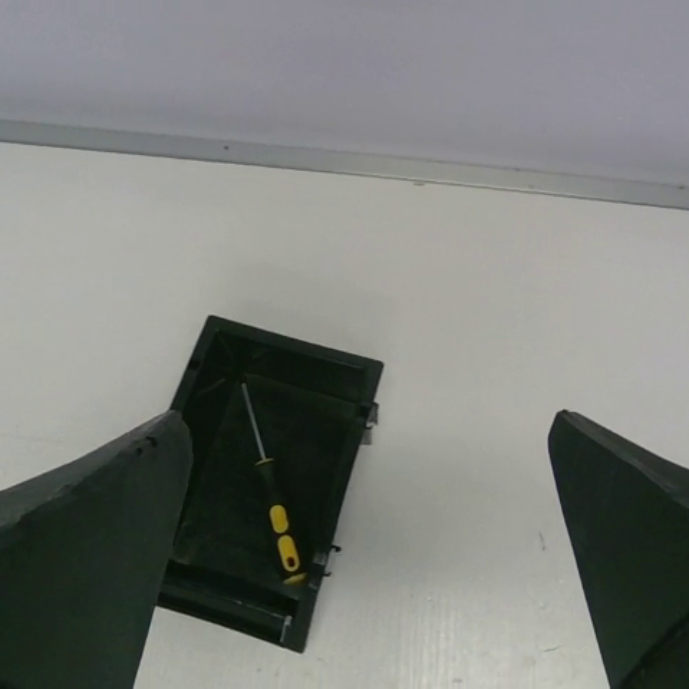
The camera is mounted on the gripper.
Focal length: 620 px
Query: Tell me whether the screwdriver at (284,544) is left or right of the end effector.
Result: Left.
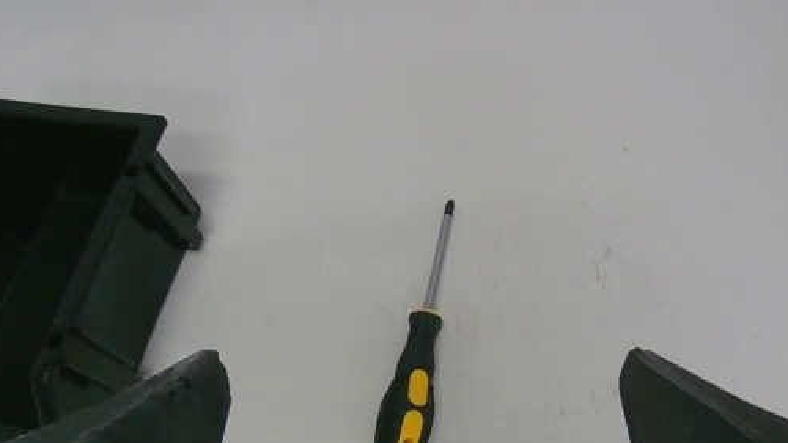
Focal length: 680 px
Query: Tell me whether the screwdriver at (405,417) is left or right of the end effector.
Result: Left.
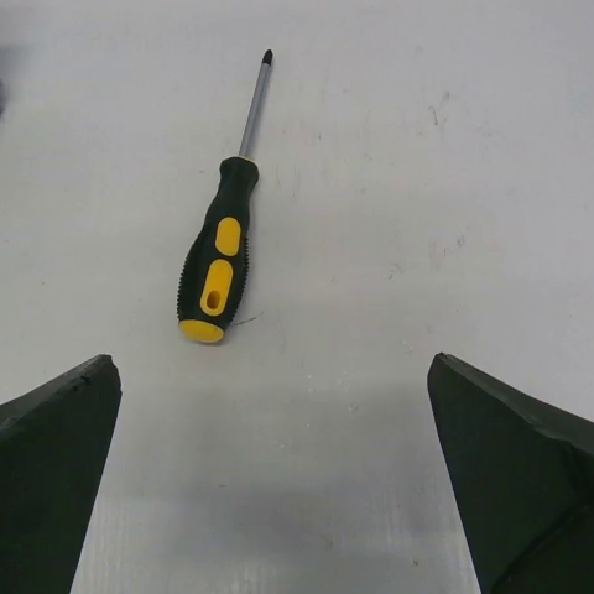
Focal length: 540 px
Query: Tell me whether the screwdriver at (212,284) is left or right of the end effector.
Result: Left.
